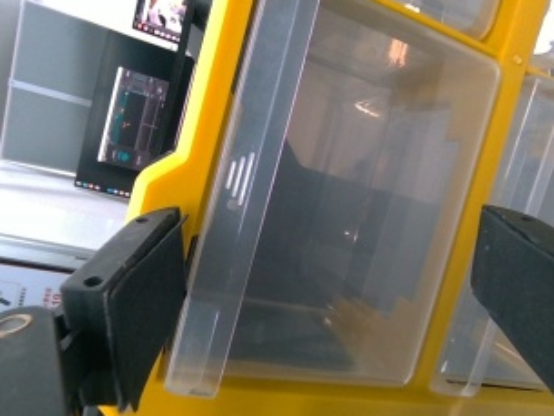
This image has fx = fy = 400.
Question: Now determine: pixel [140, 209] or pixel [118, 53], which is farther from the camera?
Answer: pixel [118, 53]

Question: Which is the far one, pixel [35, 220] or pixel [346, 69]?
Answer: pixel [35, 220]

Question: Need depth of pixel [17, 222] from the camera. Round it. Write numbers in words.
Answer: one hundred ten centimetres

Question: Which is further off, pixel [380, 202] or pixel [124, 326]?
Answer: pixel [380, 202]

